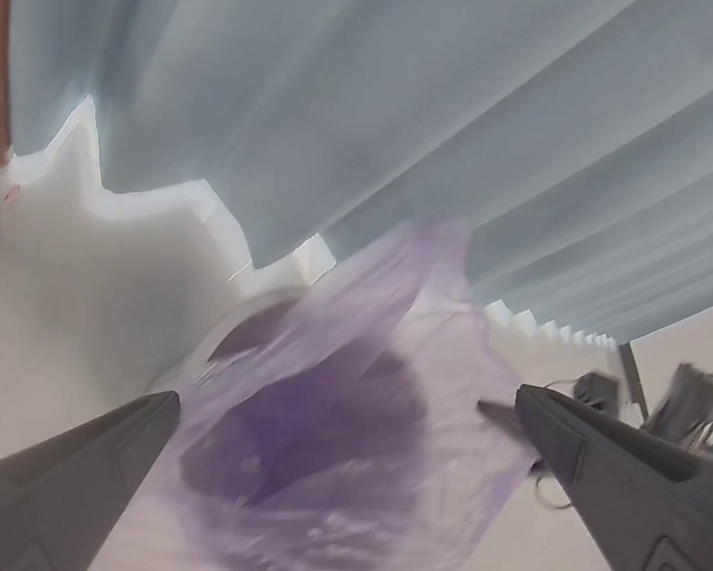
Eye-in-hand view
[request] Is the spot at (418, 144) nearer the camera than the spot at (426, 187), or is it the reverse?
[reply] The spot at (418, 144)
[request] Depth check: is the spot at (597, 278) in front of the spot at (281, 165) from the camera's point of view? Return a boolean.
[reply] False
[request] So how far away from us is the spot at (338, 24) in this picture?
[reply] 27.5 centimeters
[request] What's the camera's distance to the spot at (62, 393)?
[reply] 31.2 centimeters
[request] distance camera the spot at (639, 124)
[reply] 28.7 centimeters
